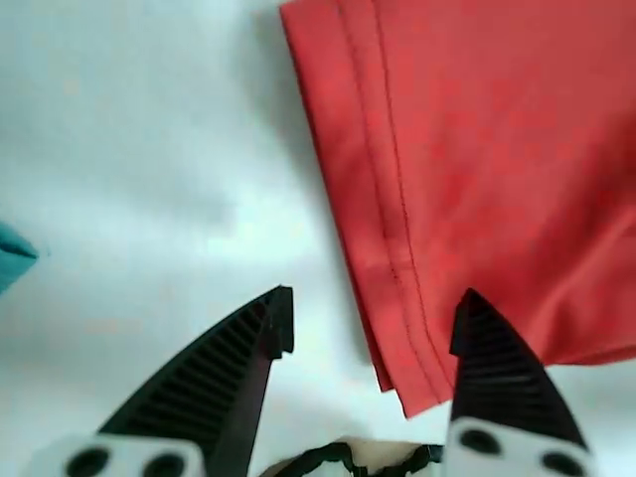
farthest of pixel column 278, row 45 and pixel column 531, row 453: pixel column 278, row 45
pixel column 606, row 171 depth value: 14 centimetres
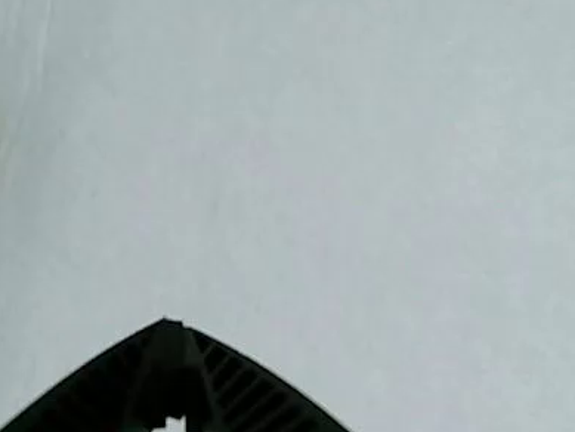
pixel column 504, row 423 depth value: 24 centimetres
